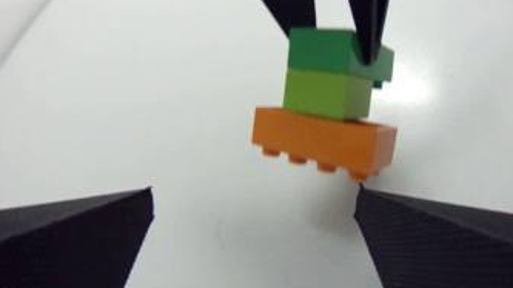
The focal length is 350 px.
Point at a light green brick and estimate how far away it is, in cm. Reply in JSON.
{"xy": [325, 91], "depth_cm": 14.7}
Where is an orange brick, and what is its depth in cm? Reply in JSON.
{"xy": [325, 144], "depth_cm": 14.6}
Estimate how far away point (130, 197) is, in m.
0.096
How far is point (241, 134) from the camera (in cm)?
26.6
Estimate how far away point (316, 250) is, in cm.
19.8
